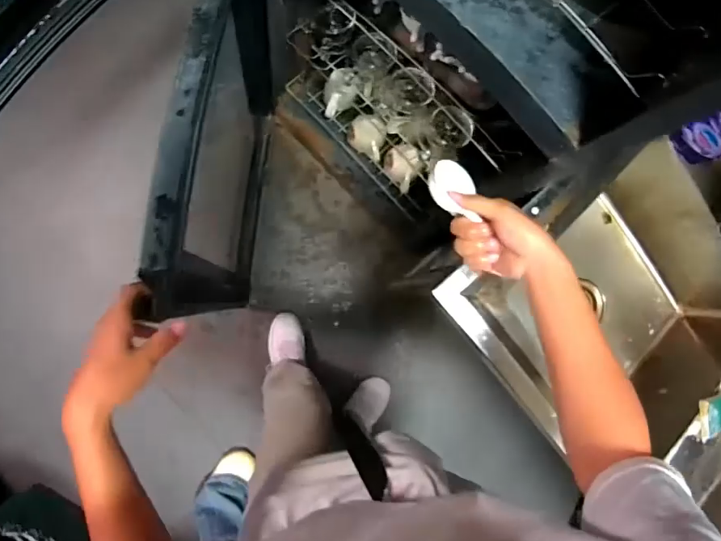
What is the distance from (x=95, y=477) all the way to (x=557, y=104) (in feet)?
1.84

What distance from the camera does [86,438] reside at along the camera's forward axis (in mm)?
357

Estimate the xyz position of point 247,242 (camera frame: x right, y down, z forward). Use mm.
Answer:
(-287, -73, 1246)

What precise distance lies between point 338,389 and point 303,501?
2.777ft

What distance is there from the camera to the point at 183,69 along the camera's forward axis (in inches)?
18.29

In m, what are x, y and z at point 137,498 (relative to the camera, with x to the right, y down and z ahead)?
(-0.195, 0.194, 0.368)

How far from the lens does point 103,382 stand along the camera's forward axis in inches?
14.78

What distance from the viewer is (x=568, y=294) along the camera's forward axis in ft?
1.49

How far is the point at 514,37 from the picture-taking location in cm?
46.4

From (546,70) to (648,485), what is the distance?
408 millimetres

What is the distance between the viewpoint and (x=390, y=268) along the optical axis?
1.36 metres

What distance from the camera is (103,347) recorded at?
0.40 meters

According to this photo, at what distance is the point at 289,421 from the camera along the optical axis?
83.1 centimetres

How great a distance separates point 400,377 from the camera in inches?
54.30

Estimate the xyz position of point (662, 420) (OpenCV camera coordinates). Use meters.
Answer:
(0.534, 0.257, 0.733)
